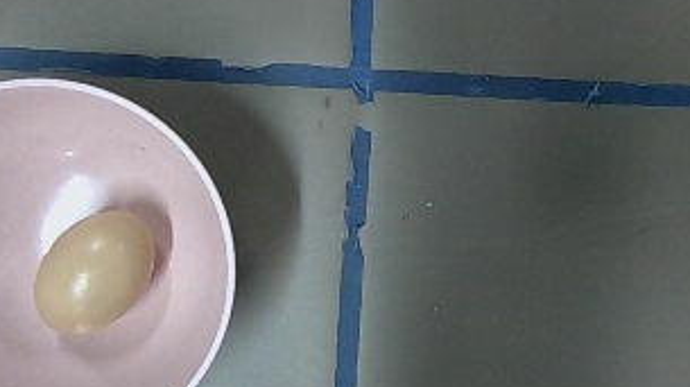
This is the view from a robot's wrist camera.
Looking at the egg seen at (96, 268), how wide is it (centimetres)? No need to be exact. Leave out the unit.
6
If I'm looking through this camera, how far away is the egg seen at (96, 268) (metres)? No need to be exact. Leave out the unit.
0.44
